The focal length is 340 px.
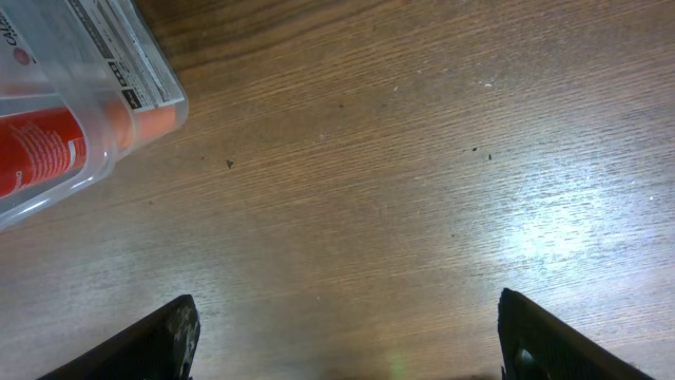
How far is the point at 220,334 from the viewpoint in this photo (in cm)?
30.0

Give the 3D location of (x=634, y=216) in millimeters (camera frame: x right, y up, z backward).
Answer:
(203, -19, -229)

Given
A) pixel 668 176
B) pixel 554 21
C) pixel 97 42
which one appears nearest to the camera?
pixel 97 42

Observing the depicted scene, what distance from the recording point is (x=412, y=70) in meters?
0.21

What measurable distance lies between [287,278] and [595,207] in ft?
0.74

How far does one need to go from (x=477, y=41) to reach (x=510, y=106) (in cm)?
4.5

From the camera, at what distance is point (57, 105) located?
14.7cm

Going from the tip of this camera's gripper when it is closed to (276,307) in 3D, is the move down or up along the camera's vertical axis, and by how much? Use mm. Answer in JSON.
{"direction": "down", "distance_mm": 64}

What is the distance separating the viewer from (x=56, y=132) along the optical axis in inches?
5.43

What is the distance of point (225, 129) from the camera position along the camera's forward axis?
232 millimetres

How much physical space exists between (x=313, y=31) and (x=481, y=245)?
7.29 inches

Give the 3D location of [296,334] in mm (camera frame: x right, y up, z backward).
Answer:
(-32, -124, -292)

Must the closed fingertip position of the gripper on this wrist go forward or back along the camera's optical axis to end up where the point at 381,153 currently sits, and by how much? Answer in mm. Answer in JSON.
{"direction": "forward", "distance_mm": 134}

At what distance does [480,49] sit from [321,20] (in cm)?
9.6

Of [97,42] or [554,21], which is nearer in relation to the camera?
[97,42]

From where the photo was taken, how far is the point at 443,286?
10.31 inches

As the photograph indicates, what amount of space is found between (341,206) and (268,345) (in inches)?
5.93

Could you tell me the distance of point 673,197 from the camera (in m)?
0.22

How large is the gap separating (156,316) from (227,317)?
23.3 cm

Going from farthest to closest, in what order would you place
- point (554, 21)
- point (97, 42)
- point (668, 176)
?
point (668, 176), point (554, 21), point (97, 42)

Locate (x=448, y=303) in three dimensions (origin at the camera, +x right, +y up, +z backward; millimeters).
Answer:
(90, -90, -267)

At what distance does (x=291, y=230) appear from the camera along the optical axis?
0.26 m

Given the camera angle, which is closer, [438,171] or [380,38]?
[380,38]

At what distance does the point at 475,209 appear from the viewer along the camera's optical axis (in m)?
0.24

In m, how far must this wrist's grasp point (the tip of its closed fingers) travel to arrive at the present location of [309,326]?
0.21

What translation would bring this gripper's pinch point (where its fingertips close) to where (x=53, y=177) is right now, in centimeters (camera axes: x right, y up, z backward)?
(-11.5, 3.9, -4.5)

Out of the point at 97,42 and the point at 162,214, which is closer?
the point at 97,42
